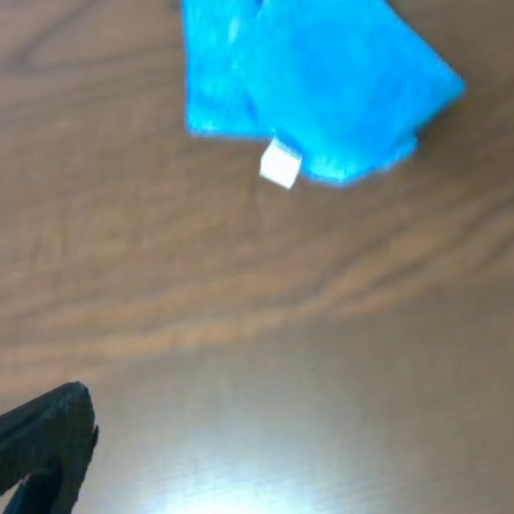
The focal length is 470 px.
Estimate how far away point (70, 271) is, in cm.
32.2
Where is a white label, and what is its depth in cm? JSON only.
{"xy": [281, 163], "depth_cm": 27.0}
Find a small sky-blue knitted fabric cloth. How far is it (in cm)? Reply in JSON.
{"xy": [316, 76], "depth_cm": 27.8}
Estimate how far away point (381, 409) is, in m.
0.287
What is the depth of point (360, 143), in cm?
28.4
